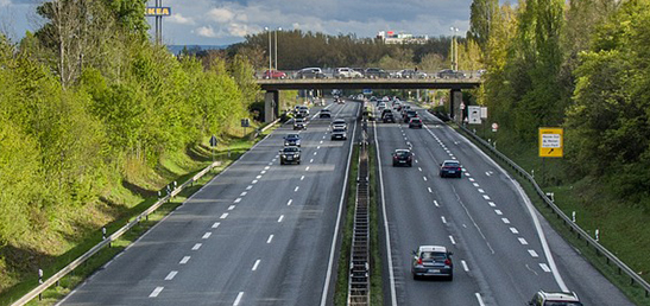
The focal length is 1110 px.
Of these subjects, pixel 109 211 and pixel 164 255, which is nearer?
pixel 164 255

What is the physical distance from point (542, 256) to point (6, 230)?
24976 millimetres

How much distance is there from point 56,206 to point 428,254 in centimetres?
2182

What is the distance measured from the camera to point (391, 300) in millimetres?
43755

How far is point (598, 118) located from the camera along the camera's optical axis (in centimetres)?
6941

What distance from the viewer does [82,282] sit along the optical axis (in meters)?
47.0

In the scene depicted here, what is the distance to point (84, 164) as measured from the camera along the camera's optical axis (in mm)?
64878

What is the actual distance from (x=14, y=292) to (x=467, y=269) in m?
19.9

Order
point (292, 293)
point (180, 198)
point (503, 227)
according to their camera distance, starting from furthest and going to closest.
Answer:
point (180, 198), point (503, 227), point (292, 293)

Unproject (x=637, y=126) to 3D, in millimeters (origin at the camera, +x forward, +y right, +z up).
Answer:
(65079, 18092, 1552)

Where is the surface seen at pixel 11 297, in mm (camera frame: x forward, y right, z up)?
(43279, -12320, -5670)

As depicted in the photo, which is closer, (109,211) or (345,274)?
(345,274)

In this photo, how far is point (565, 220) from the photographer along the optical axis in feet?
206

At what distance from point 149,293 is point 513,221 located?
2724 cm

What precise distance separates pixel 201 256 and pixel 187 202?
20963 millimetres

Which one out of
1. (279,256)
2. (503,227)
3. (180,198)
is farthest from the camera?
(180,198)

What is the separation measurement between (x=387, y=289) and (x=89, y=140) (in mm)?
24372

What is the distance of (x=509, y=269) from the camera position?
50.3 m

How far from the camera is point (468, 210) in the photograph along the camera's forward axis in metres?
69.2

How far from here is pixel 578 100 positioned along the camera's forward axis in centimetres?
7396

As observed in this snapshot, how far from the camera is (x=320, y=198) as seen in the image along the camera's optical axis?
74.4m

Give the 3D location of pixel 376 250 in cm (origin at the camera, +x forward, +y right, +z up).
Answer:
(5500, 250, -484)
